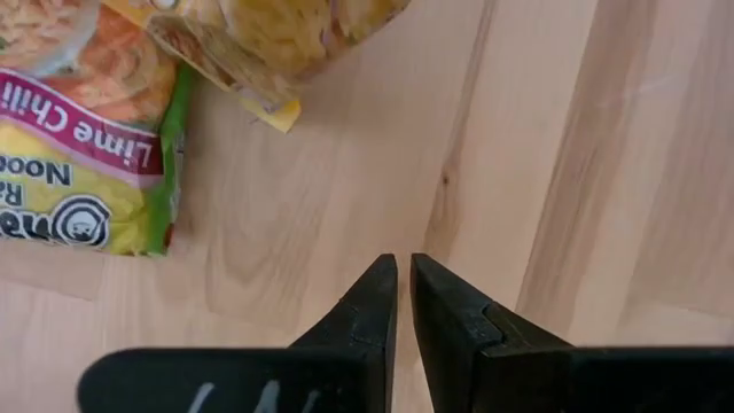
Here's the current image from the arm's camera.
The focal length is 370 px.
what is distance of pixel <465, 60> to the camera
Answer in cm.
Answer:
15.9
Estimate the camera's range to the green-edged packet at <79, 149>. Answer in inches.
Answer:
5.3
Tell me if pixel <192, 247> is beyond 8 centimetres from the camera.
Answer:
yep
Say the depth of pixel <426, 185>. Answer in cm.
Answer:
16.2
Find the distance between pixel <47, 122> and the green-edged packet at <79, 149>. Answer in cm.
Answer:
1.4
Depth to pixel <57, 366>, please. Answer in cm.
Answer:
17.0
